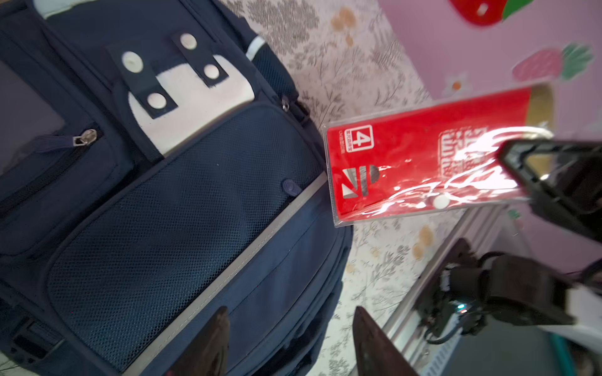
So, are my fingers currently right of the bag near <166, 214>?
Yes.

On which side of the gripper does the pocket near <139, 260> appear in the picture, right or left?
Left.

